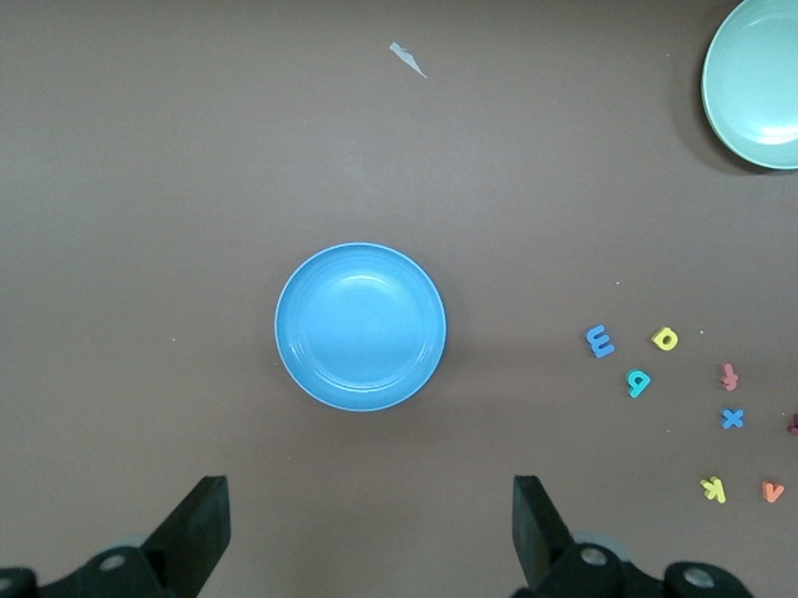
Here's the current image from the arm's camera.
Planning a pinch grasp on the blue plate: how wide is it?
Approx. 7.9 in
